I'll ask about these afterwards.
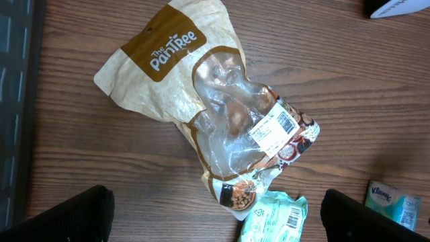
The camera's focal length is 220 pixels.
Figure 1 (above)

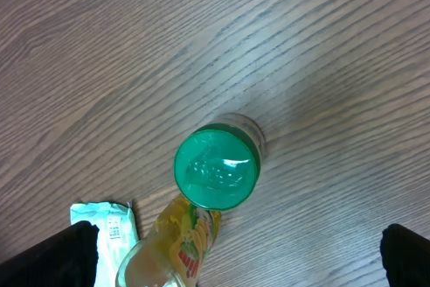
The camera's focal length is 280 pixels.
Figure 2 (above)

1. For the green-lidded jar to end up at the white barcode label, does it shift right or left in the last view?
Left
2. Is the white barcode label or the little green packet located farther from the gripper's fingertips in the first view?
The little green packet
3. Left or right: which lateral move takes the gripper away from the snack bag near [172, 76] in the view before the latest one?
Right
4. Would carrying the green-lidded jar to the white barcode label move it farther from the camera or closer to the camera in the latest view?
Farther
